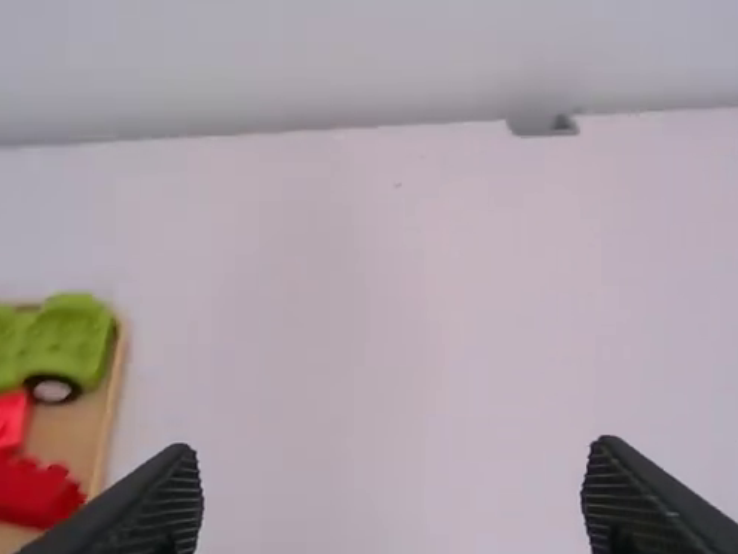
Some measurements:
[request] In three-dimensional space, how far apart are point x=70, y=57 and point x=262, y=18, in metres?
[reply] 0.160 meters
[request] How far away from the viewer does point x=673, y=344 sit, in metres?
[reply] 0.372 meters
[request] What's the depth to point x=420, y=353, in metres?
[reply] 0.365 meters
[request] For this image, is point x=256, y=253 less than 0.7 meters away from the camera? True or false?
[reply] true
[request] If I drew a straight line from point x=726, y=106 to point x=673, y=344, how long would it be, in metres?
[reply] 0.369 meters
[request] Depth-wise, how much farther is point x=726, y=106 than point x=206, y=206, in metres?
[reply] 0.142 meters
